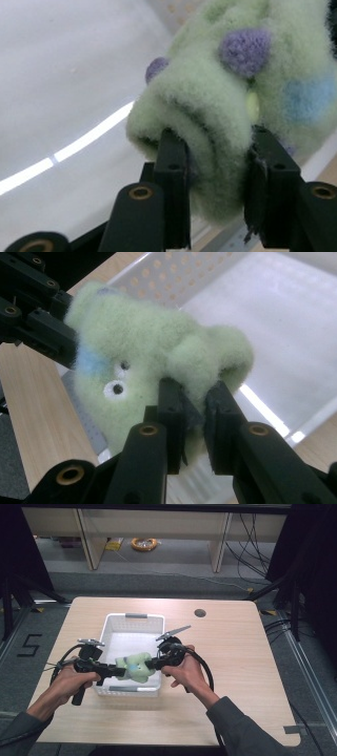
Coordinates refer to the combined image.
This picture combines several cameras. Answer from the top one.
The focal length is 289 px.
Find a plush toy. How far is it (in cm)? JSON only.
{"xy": [242, 93], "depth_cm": 9.3}
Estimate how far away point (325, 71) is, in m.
0.091
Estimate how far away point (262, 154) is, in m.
0.081
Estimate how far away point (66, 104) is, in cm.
20.6
